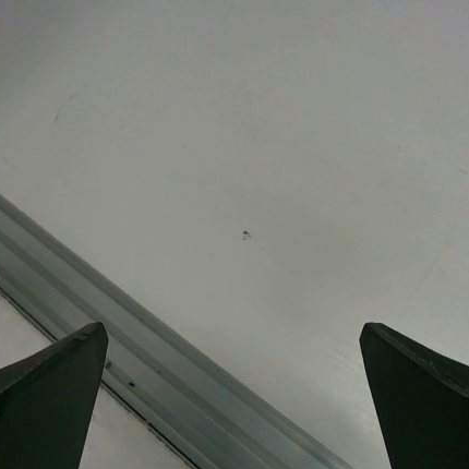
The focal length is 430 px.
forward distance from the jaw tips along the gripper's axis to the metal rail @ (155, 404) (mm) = 84
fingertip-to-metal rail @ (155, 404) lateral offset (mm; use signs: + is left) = 72
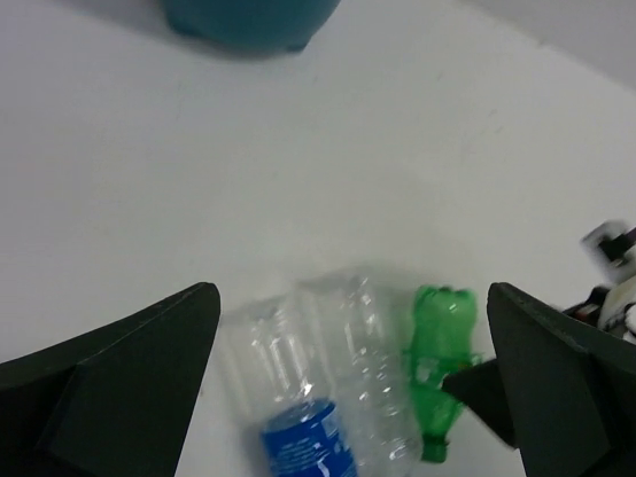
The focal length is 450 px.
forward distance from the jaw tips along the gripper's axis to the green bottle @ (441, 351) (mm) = 98
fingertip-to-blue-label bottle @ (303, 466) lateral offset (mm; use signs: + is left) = 41
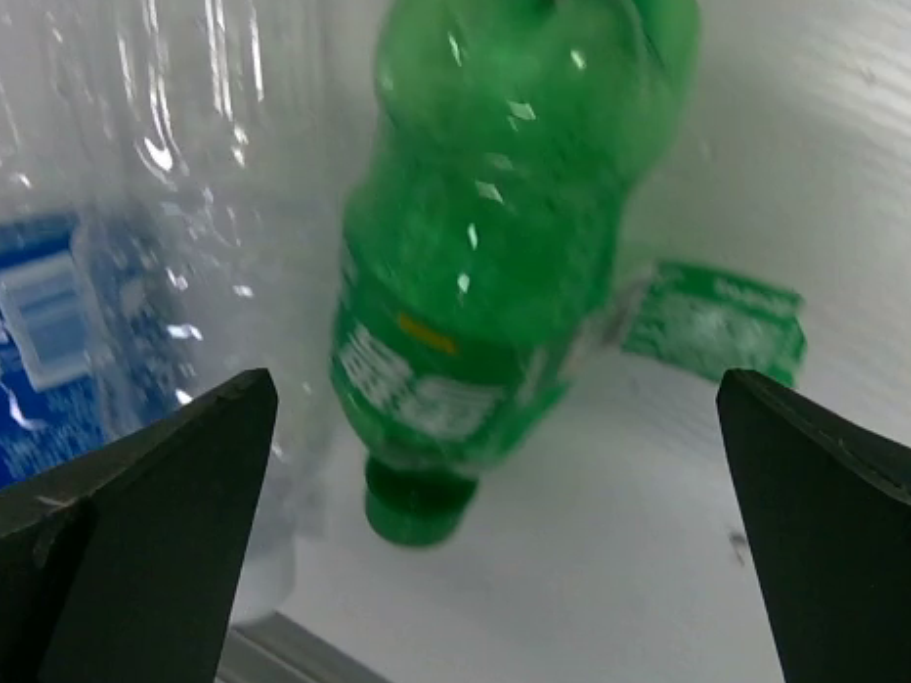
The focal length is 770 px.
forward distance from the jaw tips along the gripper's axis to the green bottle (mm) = 21
